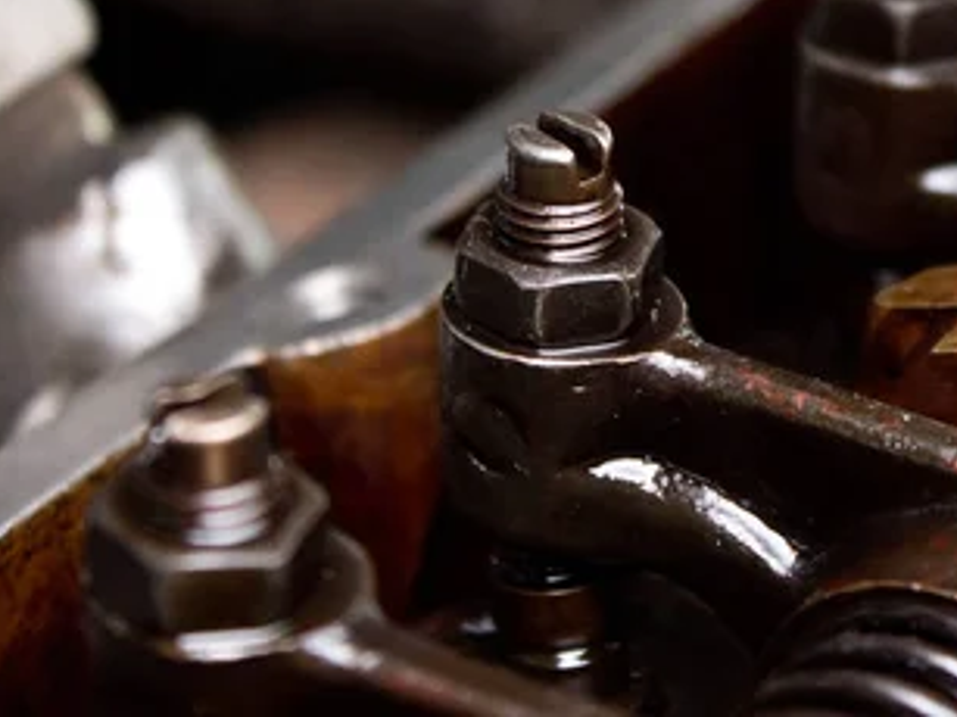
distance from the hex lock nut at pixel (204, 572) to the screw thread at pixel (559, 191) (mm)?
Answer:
36 mm
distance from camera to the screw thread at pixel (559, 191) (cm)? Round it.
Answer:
Somewhere near 26 cm.
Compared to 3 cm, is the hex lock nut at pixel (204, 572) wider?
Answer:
no
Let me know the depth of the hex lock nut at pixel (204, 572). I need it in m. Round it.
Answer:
The camera is 0.25 m from the hex lock nut at pixel (204, 572).
